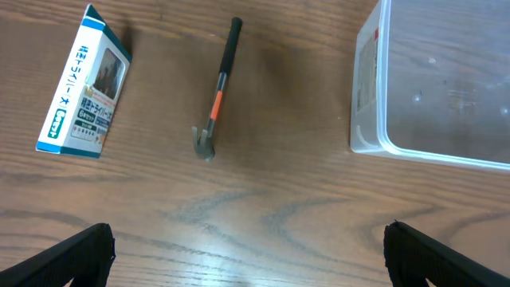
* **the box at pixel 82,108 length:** 132 millimetres
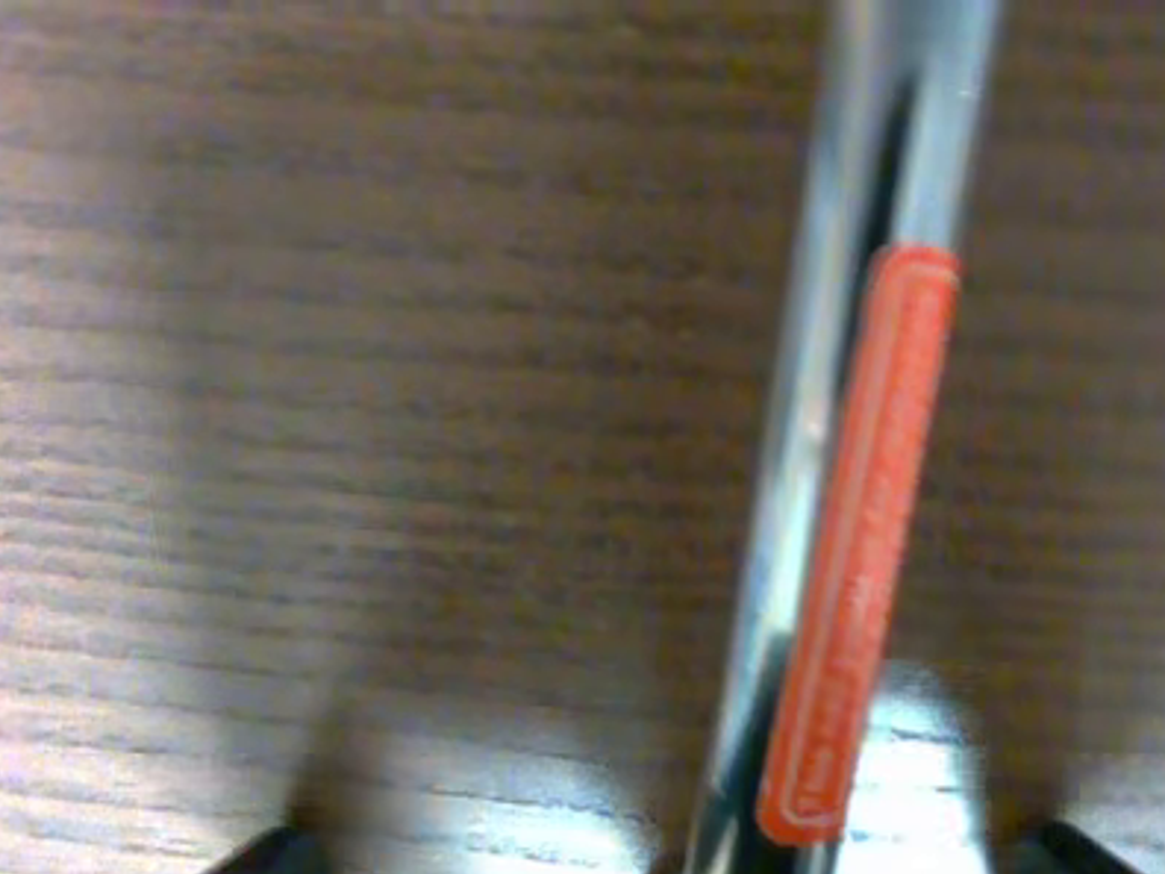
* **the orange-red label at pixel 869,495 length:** 33 millimetres
